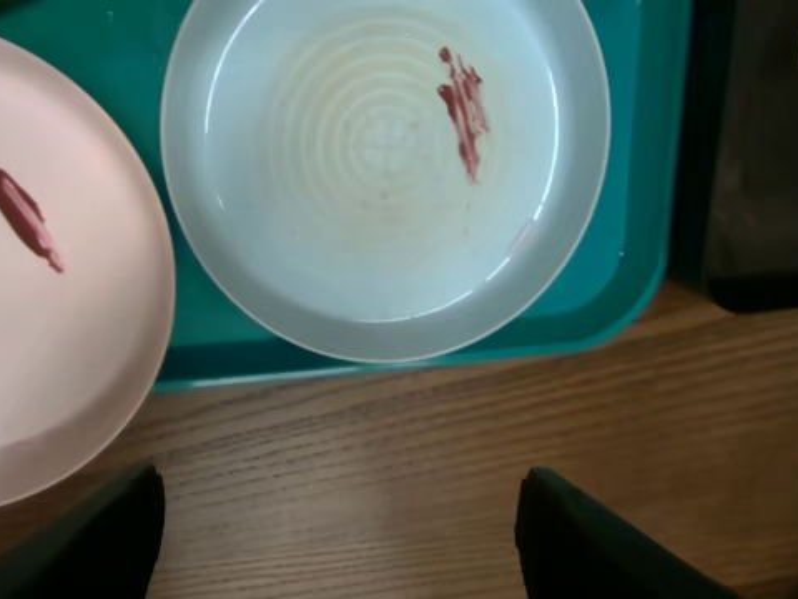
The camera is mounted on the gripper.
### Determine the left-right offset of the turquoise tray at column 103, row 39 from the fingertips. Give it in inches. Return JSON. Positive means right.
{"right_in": -3.7}

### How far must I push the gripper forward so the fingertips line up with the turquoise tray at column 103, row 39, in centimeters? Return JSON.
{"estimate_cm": 16.7}

